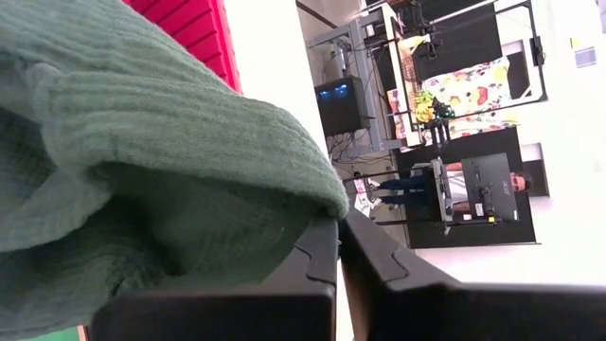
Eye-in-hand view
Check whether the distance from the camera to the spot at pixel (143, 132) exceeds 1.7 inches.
Yep.

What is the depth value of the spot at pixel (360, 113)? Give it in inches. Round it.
105

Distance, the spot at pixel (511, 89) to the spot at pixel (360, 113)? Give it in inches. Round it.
118

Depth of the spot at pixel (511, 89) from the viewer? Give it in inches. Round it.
168

